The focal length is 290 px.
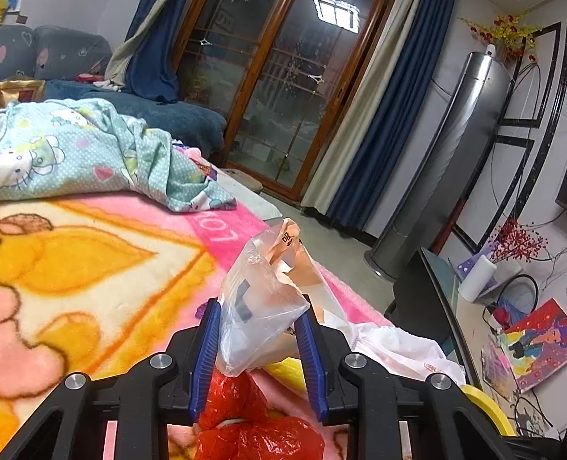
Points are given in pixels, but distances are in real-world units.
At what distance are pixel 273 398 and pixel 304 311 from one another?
15.8 cm

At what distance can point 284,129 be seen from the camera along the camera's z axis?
96.02 inches

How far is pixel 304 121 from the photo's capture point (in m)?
2.38

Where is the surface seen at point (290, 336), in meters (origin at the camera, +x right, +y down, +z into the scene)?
(0.004, 0.045, 0.117)

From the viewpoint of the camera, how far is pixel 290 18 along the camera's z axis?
204.8 cm

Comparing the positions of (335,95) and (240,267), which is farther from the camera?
(335,95)

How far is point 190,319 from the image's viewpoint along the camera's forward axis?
253 mm

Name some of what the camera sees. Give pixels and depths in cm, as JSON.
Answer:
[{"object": "crumpled blue quilt", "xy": [36, 154], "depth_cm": 27.5}, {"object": "knotted white plastic bag", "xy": [255, 301], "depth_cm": 11.2}, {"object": "red plastic bag", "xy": [255, 436], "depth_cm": 13.6}]

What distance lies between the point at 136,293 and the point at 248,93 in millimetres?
2392

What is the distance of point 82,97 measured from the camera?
1462 mm

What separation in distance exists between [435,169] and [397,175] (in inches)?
16.99

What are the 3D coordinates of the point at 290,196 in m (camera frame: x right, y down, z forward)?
(0.065, -0.286, 2.421)

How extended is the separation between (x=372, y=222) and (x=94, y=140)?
7.144 feet

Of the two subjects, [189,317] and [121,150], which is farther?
[121,150]

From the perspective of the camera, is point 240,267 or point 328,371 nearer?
point 328,371

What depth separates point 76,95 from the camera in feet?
4.82

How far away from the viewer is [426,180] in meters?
1.75

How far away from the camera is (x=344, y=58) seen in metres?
2.11
